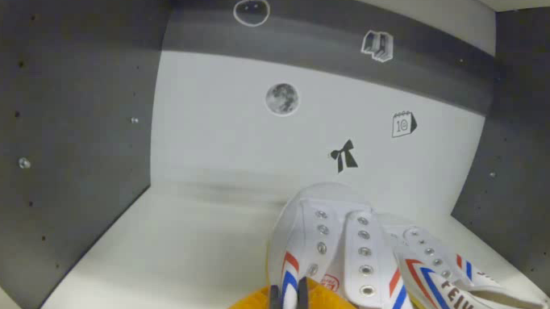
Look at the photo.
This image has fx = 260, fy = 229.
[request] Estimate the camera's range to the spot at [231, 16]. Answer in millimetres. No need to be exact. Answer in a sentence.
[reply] The picture puts the spot at [231, 16] at a depth of 312 millimetres.
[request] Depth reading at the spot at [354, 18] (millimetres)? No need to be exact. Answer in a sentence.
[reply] The camera is separated from the spot at [354, 18] by 319 millimetres.
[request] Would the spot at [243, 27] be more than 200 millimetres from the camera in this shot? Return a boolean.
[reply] true
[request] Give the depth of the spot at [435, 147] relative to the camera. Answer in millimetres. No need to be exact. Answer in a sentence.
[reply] The camera sees the spot at [435, 147] at a depth of 378 millimetres.
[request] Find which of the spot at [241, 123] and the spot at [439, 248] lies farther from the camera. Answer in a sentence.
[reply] Between the spot at [241, 123] and the spot at [439, 248], the one lying at greater depth is the spot at [241, 123].
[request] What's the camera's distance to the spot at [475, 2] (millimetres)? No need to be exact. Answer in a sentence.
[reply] The spot at [475, 2] is at a depth of 299 millimetres.
